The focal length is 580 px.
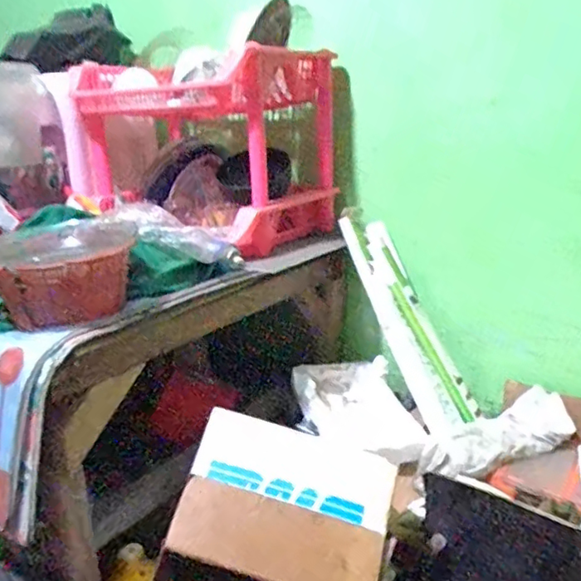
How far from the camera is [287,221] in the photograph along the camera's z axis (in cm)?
109.0

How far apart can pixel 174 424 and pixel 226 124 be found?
66.9 centimetres

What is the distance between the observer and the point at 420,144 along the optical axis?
1.114 metres

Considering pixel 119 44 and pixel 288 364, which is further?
pixel 119 44

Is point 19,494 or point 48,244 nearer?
point 19,494

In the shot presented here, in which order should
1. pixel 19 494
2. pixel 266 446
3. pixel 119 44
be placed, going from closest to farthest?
pixel 19 494, pixel 266 446, pixel 119 44

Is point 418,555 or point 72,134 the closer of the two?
point 418,555

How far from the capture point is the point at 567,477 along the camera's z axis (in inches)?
37.00

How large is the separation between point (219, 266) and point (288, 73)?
40.5 centimetres

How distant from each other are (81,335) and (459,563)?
622 mm

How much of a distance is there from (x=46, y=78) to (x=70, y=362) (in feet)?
2.226

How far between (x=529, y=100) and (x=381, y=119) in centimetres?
26.9

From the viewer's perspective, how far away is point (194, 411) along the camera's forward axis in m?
0.959

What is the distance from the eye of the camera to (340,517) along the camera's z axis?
74.5 centimetres

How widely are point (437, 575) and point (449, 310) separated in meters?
0.496

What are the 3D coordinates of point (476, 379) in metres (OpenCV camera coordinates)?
(0.376, 0.181, 1.167)

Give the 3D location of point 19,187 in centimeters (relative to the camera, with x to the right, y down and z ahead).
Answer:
(-61.0, -23.2, 129.4)

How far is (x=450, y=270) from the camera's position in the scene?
1.130 meters

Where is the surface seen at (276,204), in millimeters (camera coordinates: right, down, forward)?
(-25, -155, 1040)

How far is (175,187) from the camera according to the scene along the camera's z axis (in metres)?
1.148

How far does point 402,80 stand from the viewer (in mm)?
1099

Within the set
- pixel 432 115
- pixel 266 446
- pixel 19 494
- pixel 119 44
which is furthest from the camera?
pixel 119 44

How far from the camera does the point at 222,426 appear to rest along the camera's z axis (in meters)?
0.795
